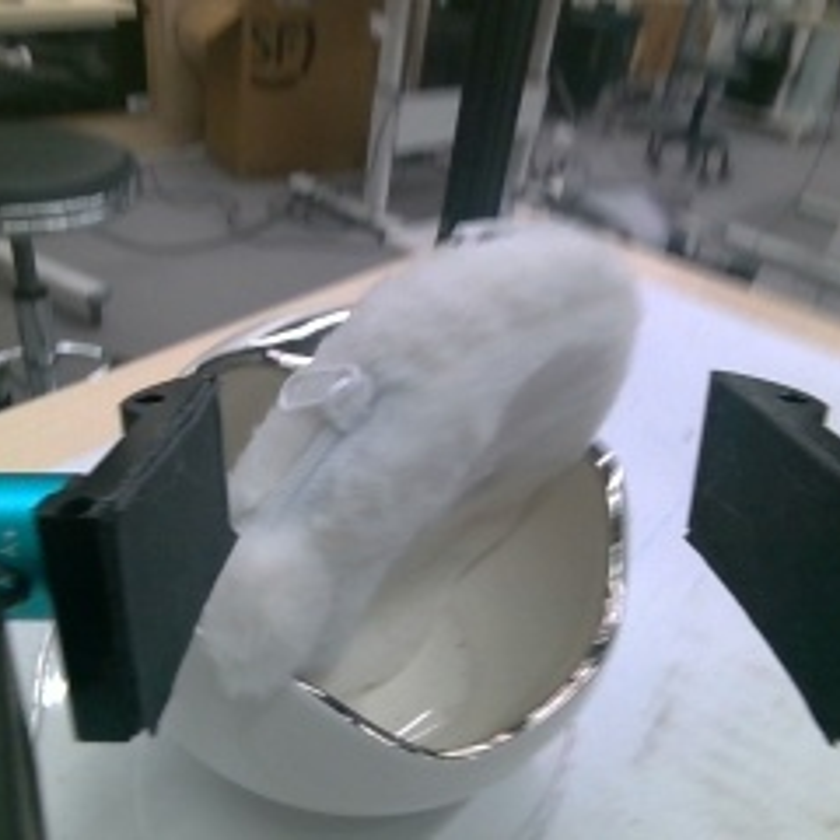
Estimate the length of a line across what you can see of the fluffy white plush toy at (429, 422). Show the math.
Real span ≈ 11.1 cm
Opposite edges: (218, 670), (587, 239)
Span in pixels = √((587 − 218)² + (670 − 239)²) = 567 px
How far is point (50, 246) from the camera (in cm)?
195.8
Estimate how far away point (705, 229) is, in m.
2.649
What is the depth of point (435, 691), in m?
0.241
